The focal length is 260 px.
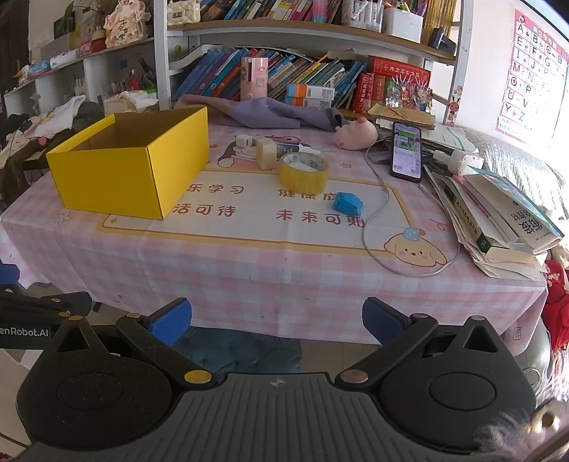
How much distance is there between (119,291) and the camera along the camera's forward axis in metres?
0.407

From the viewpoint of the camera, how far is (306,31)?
649mm

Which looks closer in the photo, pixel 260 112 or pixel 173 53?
pixel 260 112

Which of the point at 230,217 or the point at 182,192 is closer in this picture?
the point at 230,217

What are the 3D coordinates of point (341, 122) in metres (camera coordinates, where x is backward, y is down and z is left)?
(-0.665, -0.313, -0.179)

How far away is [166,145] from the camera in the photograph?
33.5 cm

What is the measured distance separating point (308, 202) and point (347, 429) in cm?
39.2

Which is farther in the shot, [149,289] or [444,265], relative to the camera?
[149,289]

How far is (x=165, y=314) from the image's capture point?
9.9cm

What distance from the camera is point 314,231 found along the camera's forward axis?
1.204 ft

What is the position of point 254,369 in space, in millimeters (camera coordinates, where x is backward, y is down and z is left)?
(-840, 459, 74)

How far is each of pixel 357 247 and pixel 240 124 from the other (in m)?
0.519

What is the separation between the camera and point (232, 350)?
0.883 meters

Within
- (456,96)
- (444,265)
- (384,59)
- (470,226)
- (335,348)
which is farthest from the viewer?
(335,348)

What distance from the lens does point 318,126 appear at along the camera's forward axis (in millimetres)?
704

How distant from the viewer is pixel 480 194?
368mm

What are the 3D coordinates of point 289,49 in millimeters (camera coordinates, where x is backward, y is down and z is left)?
(-682, -589, -43)

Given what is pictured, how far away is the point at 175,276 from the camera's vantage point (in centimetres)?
34.6

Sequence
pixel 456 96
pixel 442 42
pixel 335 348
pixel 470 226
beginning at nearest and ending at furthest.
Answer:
pixel 470 226
pixel 442 42
pixel 456 96
pixel 335 348

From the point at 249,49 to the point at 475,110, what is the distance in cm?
97.6

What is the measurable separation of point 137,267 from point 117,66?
43.84 inches

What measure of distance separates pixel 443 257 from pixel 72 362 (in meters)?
0.417

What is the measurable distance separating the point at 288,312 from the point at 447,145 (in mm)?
540
